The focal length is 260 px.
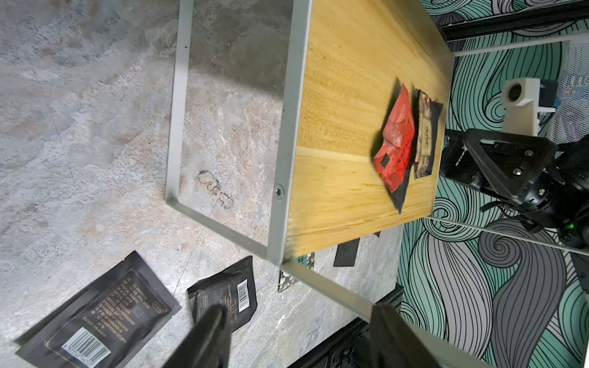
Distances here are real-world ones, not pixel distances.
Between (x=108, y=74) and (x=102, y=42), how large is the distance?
0.02 meters

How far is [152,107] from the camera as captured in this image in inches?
9.14

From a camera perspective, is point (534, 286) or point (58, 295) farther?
point (534, 286)

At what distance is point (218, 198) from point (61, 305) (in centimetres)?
14.6

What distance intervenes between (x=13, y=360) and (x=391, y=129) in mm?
318

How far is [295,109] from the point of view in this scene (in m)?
0.13

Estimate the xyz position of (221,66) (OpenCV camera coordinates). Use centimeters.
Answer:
(-7.6, -11.6, 27.3)

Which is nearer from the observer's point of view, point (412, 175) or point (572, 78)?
point (412, 175)

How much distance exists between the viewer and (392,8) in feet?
0.62

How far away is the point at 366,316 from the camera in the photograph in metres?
0.11

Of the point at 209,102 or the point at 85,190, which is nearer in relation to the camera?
the point at 85,190

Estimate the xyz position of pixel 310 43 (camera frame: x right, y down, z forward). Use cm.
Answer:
(0.8, -6.8, 13.1)

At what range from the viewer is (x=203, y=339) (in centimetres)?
7.8

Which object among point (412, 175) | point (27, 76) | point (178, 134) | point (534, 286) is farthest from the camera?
point (534, 286)

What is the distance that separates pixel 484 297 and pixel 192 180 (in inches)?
31.55

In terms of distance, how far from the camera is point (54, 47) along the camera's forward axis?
181 mm

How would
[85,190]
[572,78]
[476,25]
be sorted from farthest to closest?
[476,25]
[572,78]
[85,190]

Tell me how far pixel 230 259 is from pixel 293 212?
8.16 inches

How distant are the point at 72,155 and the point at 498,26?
36.06 inches

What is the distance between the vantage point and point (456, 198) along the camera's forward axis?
0.74 metres

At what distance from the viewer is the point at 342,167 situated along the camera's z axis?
17.2cm

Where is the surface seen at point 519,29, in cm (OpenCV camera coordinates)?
(57.5, -37.1, 63.6)

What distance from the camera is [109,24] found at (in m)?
0.20
